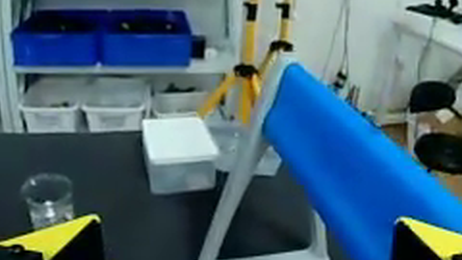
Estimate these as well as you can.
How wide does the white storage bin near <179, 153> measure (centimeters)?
10.5

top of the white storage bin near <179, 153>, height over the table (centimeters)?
6.4

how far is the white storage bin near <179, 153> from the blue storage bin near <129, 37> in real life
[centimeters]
125.1

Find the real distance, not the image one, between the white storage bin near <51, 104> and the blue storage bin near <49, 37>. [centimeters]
45.6

